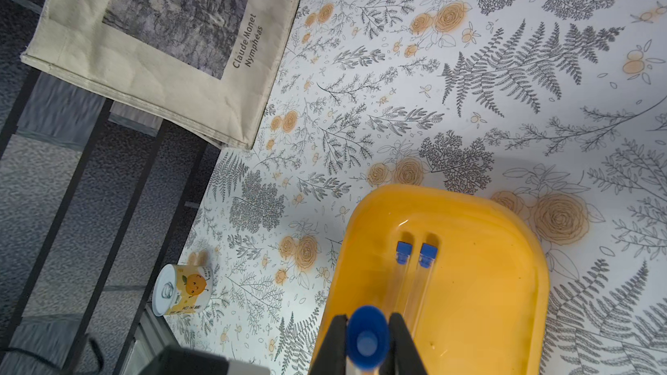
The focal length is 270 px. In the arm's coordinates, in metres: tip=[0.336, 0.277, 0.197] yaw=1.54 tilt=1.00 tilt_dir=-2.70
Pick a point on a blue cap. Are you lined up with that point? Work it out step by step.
Blue cap: pixel (366, 328)
Going straight down, the gripper lands at: (486, 310)
Error right in the image ≈ 0.007 m, ignoring height (the point only appears left of the landing spot because of the viewpoint)
Error up in the image ≈ 0.001 m
Image right, in the arm's axes = (cos(yaw), sin(yaw)) = (cos(1.54), sin(1.54)) = (0.031, 1.000)
Image up, in the arm's axes = (-sin(yaw), cos(yaw)) = (-1.000, 0.031)
Move = error right · image right + error up · image up = 0.007 · (0.031, 1.000) + 0.001 · (-1.000, 0.031) = (-0.001, 0.007) m
Goal = tip + move = (0.336, 0.277) + (-0.001, 0.007) = (0.335, 0.284) m
Length of the move = √((-0.001)² + 0.007²) = 0.007 m
Lined up (within 0.02 m)? 0.007 < 0.02, so yes
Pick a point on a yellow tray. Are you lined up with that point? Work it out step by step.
Yellow tray: pixel (480, 328)
Going straight down, the gripper lands at: (486, 310)
Error right in the image ≈ -0.007 m
Error up in the image ≈ -0.014 m
Image right, in the arm's axes = (cos(yaw), sin(yaw)) = (cos(1.54), sin(1.54)) = (0.031, 1.000)
Image up, in the arm's axes = (-sin(yaw), cos(yaw)) = (-1.000, 0.031)
Move = error right · image right + error up · image up = -0.007 · (0.031, 1.000) + (-0.014) · (-1.000, 0.031) = (0.014, -0.007) m
Goal = tip + move = (0.336, 0.277) + (0.014, -0.007) = (0.350, 0.270) m
Length of the move = √(0.014² + (-0.007)²) = 0.016 m
Lined up (within 0.02 m)? 0.016 < 0.02, so yes
